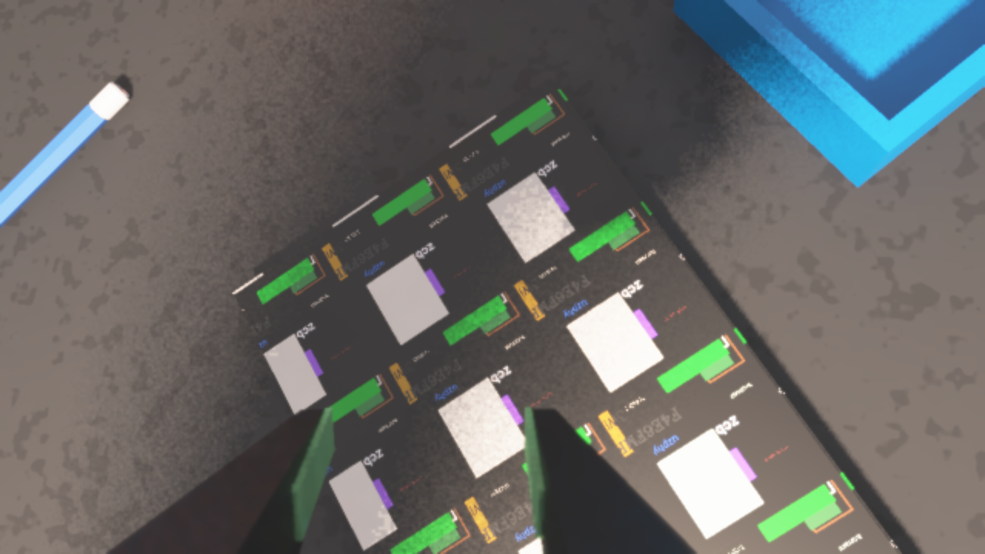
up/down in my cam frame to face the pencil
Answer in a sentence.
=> In the camera picture, the jaws need to travel toward the pencil by going up.
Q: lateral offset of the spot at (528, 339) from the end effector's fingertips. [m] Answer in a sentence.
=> Laterally, the spot at (528, 339) lies away from the gripper tips by 0.030 meters right.
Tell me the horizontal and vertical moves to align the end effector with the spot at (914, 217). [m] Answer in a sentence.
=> To line the gripper up with the spot at (914, 217), it should move 0.164 meters right and 0.028 meters up.
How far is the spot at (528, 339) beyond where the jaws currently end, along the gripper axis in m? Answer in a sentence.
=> Depth-wise, along the approach, the spot at (528, 339) lies in front of the fingers by 0.087 meters.
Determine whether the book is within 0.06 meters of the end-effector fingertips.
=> No
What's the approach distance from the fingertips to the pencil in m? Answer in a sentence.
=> The pencil lies ahead of the gripper tips, along the gripper axis, by 0.181 meters.
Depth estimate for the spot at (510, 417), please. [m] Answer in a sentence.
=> The spot at (510, 417) has a depth from the camera of 0.251 meters.
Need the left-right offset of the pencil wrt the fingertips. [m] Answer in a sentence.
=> The arm's lateral step to align the jaws with the pencil is 0.174 meters left.
